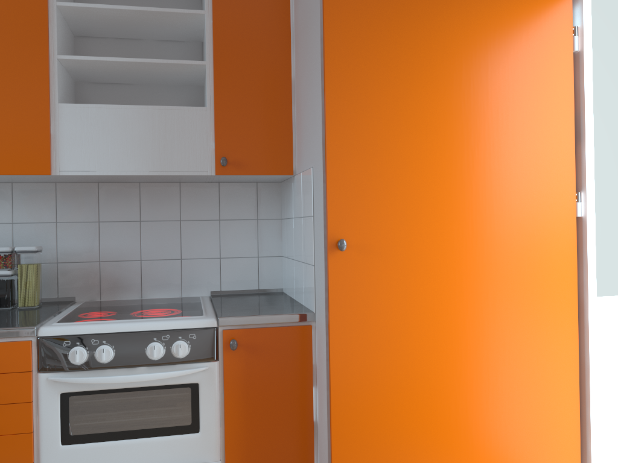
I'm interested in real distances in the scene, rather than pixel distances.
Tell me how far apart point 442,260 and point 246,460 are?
3.34 ft

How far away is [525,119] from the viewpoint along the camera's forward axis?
6.05ft

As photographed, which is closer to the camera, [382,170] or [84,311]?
[382,170]

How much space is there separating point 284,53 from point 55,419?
168 cm

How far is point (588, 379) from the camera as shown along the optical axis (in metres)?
1.85

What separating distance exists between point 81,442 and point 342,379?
93 cm

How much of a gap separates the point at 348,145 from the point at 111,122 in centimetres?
102

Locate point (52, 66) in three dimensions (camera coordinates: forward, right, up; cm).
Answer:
(214, -96, 64)

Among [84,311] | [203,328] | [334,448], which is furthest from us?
[84,311]

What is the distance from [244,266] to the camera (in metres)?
2.64

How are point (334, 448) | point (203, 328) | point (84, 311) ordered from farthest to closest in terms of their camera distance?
point (84, 311) → point (203, 328) → point (334, 448)

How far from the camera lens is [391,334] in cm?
179

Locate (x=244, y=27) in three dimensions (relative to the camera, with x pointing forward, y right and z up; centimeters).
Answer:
(228, -21, 85)

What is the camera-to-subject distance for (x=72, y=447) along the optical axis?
6.06 feet

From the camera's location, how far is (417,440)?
1.80m

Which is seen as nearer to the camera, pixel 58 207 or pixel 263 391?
pixel 263 391

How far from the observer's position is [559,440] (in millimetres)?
1852

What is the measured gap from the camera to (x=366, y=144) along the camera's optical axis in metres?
1.78

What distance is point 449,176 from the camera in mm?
1812

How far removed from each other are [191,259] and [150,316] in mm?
625

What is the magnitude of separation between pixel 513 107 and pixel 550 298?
674mm

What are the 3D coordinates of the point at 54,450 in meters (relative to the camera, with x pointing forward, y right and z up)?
(1.84, -0.82, -0.77)
